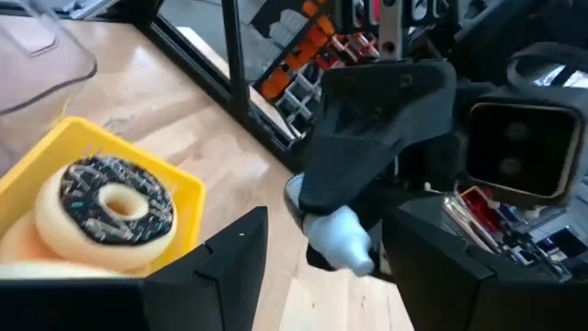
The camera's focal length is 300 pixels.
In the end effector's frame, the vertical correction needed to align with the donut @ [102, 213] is 29 mm down.
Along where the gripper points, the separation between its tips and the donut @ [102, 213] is 53 mm.
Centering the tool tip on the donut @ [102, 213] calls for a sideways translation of 122 mm to the left.
